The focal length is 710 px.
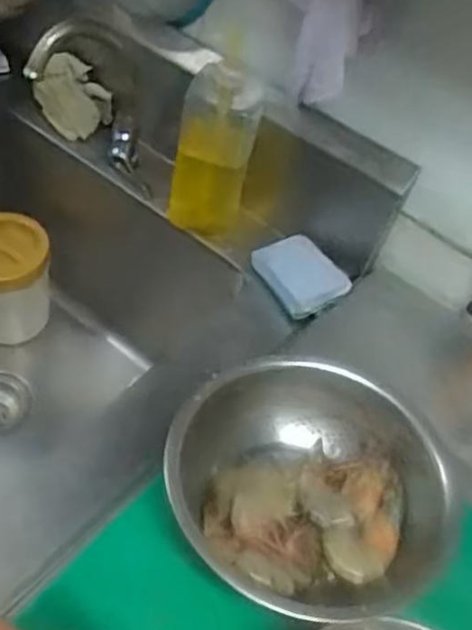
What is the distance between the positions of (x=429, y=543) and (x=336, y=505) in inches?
3.00

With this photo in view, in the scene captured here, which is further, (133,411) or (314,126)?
(314,126)

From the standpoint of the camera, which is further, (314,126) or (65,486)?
(314,126)

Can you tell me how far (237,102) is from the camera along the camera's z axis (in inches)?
30.74

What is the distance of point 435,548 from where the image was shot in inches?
22.00

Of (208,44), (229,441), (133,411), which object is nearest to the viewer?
(229,441)

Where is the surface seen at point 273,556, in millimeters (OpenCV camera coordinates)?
(30, 194, 562)

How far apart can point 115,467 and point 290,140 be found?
423 millimetres

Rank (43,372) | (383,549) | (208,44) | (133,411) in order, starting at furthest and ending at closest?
(43,372)
(208,44)
(133,411)
(383,549)

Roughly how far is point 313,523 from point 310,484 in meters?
0.04

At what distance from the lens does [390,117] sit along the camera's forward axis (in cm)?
87.8

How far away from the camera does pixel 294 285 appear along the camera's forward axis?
83.8cm

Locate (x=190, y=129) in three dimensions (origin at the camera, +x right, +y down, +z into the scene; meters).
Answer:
(-0.054, -0.205, 0.832)

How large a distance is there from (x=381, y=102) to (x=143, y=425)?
1.474ft

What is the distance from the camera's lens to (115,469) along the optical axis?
67.9cm

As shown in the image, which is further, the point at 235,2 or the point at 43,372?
the point at 43,372

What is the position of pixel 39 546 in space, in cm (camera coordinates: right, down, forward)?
(-18.1, 21.4, 62.3)

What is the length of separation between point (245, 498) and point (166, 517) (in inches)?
2.73

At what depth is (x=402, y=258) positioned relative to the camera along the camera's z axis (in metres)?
0.88

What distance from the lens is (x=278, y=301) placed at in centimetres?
84.4

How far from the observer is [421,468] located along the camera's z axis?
615 mm

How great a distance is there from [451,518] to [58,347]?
79.5 cm

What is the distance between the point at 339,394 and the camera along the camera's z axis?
0.67 meters
